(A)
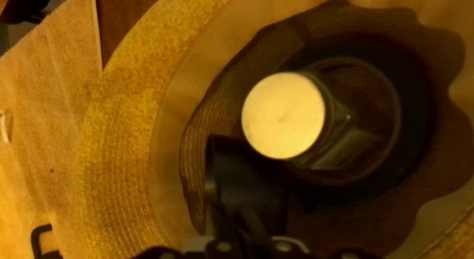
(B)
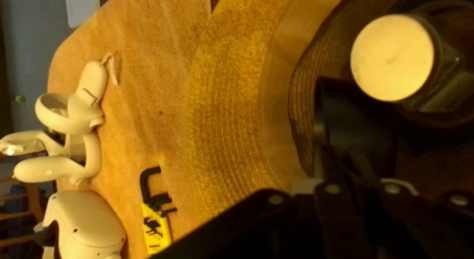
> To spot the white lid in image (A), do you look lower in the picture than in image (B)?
yes
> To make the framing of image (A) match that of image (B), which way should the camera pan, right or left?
left
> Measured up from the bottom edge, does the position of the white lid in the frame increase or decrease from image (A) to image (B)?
increase
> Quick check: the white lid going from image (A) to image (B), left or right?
right
